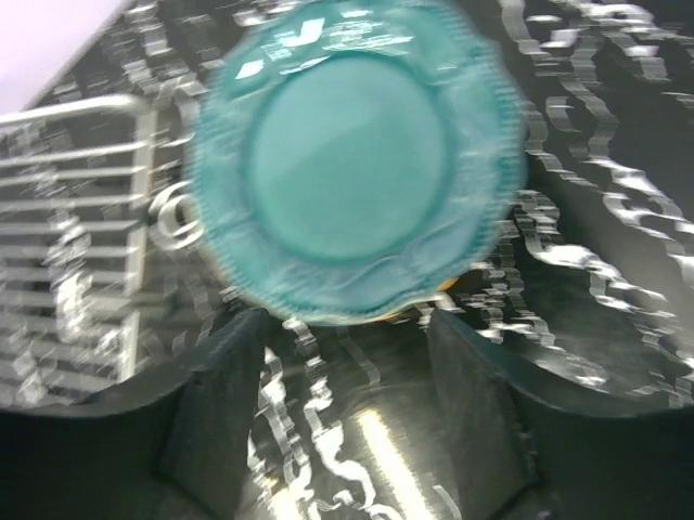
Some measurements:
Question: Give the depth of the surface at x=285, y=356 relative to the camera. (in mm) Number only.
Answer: 351

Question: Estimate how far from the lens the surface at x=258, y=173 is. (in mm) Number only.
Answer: 280

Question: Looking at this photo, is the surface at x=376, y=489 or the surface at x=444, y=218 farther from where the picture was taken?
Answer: surface at x=376, y=489

